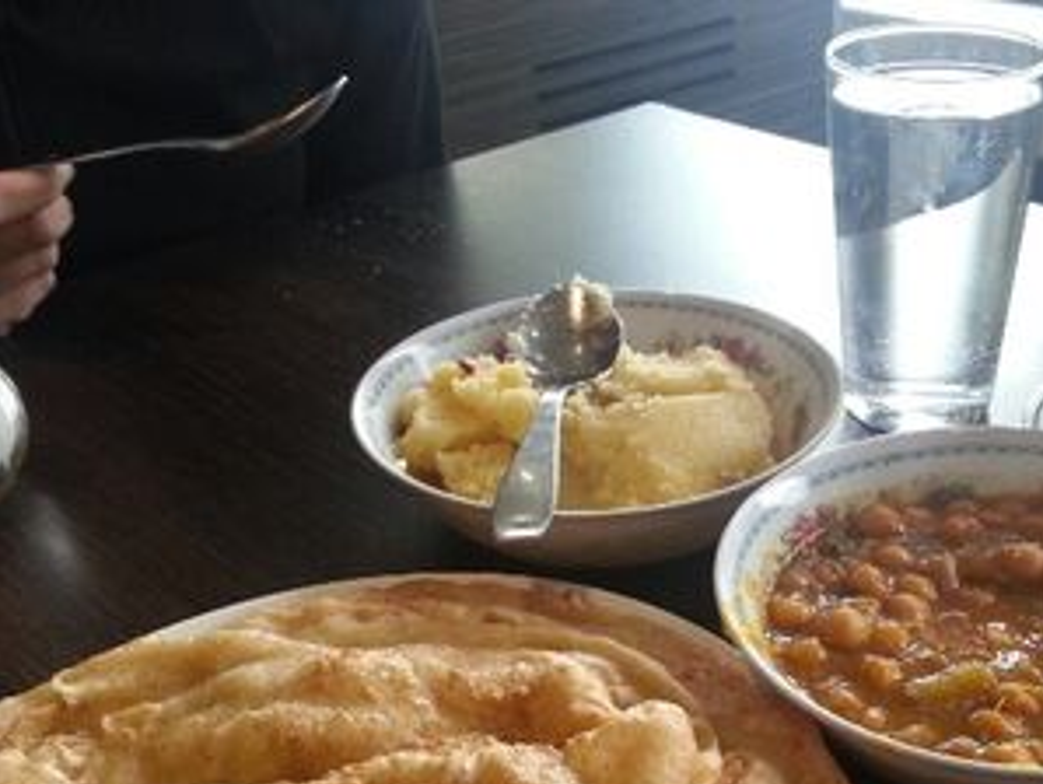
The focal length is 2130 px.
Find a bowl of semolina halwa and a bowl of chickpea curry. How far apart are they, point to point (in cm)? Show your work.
Bowl of semolina halwa: pixel (614, 425), depth ≈ 62.0 cm
Bowl of chickpea curry: pixel (1016, 610), depth ≈ 57.4 cm
Gap across the image ≈ 12.4 cm
Depth gap = 62.0 - 57.4 = 4.6 cm
Distance = √(gap across the image² + depth gap²) = √(12.4² + 4.6²) = 13.2 cm
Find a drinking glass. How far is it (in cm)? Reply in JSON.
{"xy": [929, 211], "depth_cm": 66.7}
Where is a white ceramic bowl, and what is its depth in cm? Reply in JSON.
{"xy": [1023, 470], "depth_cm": 60.3}
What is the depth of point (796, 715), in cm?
53.5
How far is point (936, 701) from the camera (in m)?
0.540
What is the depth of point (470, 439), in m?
0.632
